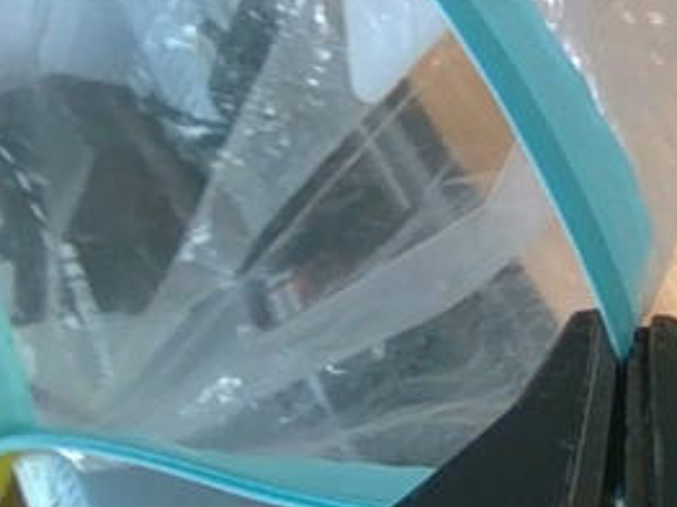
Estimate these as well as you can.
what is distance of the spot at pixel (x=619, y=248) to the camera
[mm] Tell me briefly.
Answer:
Roughly 121 mm.
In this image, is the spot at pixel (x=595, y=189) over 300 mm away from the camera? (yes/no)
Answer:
No.
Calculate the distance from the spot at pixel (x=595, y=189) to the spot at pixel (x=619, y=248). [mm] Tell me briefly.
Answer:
The distance is about 7 mm.
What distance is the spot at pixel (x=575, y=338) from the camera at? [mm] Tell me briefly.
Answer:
Approximately 125 mm.
